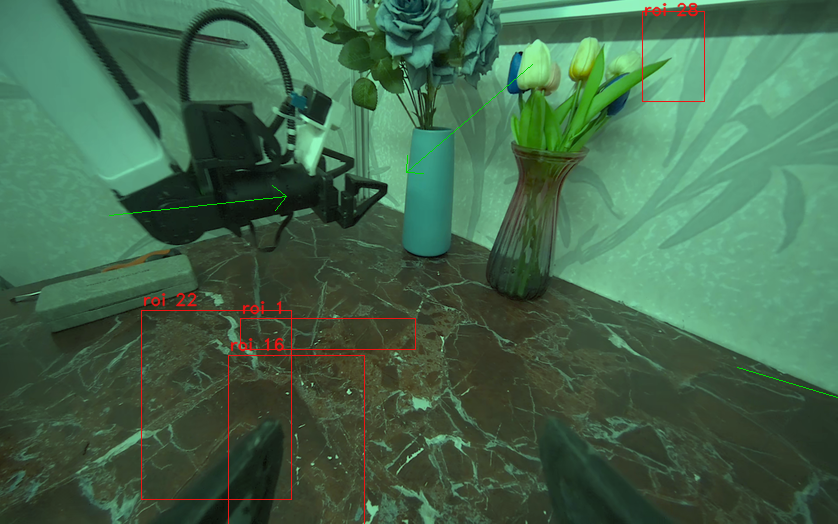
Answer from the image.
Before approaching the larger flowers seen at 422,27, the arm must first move 22 millimetres to the right and 168 millimetres up.
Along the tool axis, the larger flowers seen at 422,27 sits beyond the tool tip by 384 millimetres.
